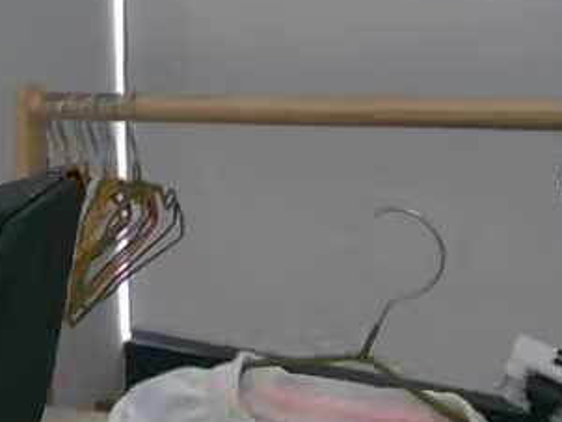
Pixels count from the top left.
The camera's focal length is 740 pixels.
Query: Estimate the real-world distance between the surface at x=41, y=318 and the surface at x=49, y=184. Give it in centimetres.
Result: Looks like 1.7 centimetres.
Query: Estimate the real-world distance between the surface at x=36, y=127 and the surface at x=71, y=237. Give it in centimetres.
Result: Looks like 78.4 centimetres.
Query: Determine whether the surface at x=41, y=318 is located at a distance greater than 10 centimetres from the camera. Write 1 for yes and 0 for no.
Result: 0
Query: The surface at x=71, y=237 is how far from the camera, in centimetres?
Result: It's 10.0 centimetres away.
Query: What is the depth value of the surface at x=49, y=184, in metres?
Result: That's 0.093 metres.
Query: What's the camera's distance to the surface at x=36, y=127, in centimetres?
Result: The surface at x=36, y=127 sits about 83.6 centimetres away.
